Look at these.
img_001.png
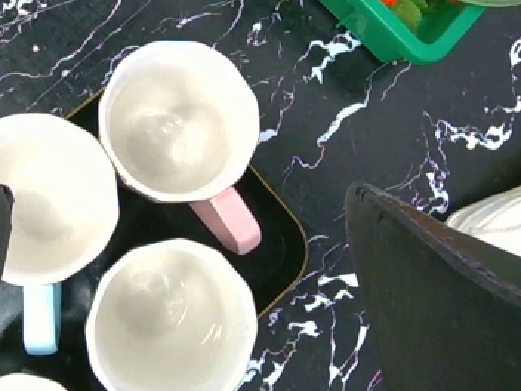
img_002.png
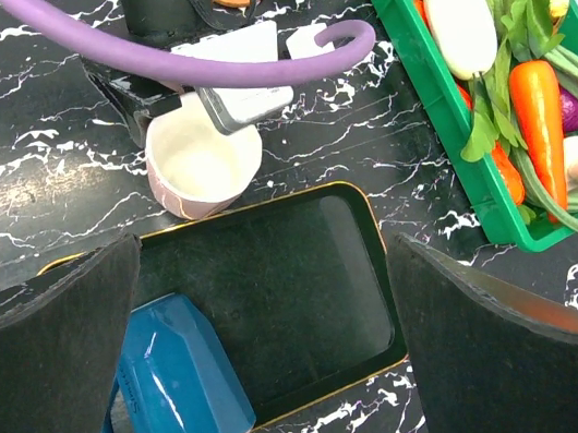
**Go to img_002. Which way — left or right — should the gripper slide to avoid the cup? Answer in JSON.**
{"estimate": "right"}

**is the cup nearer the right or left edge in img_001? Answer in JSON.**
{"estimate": "left"}

